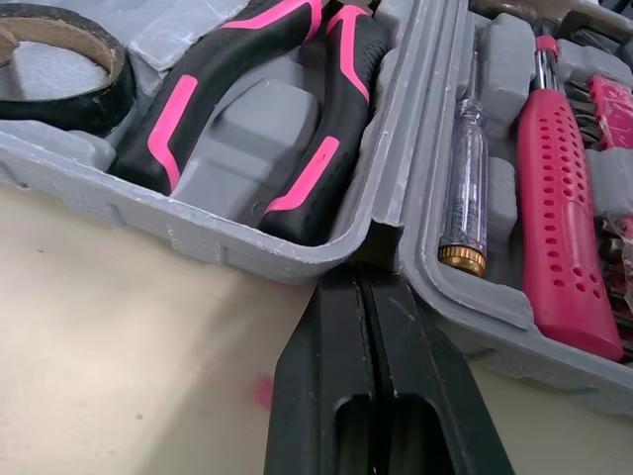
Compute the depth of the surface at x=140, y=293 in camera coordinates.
9.0 centimetres
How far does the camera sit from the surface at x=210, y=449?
7.8 centimetres
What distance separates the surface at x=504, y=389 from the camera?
9.6 centimetres
